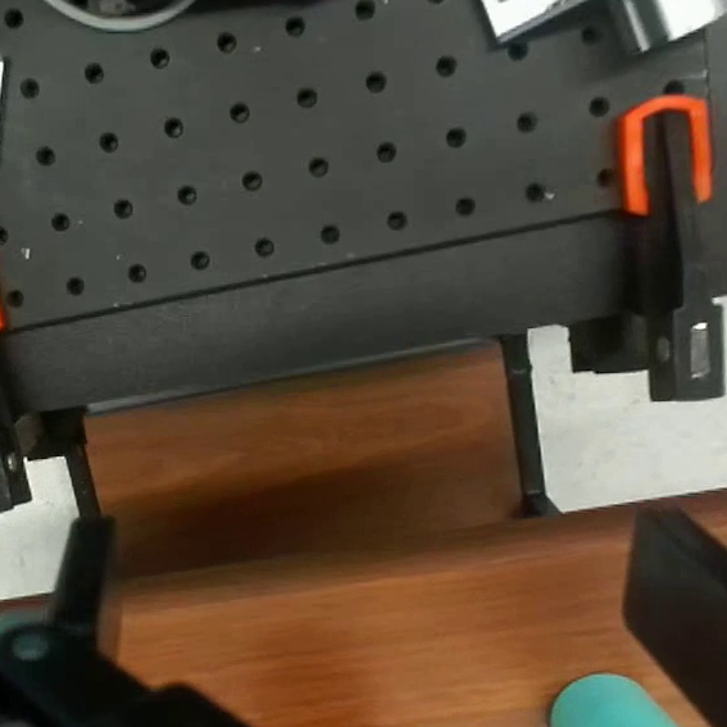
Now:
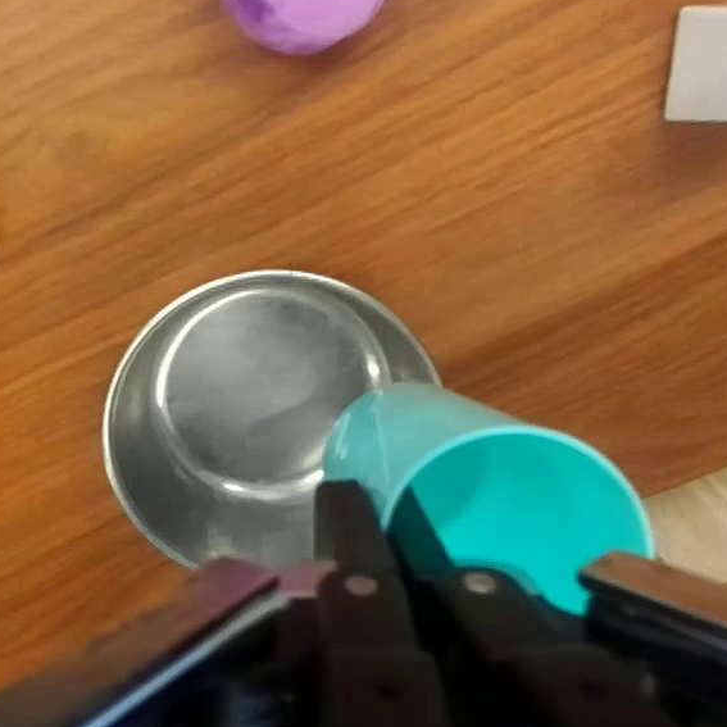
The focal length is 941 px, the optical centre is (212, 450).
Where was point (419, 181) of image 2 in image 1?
out of view
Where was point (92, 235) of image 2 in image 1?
out of view
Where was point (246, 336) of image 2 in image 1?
out of view
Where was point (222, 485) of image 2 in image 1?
out of view
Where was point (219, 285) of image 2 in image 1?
out of view
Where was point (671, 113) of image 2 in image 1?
out of view
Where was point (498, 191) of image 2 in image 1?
out of view
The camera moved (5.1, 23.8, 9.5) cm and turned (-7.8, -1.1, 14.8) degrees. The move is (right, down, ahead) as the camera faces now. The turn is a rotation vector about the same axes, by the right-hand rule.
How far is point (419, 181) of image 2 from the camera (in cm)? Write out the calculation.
Same point in image 1: out of view, so can't triangulate
Depth by eye ≈ 33.4 cm
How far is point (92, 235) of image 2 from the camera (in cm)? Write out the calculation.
Same point in image 1: out of view, so can't triangulate
Depth by eye ≈ 34.4 cm
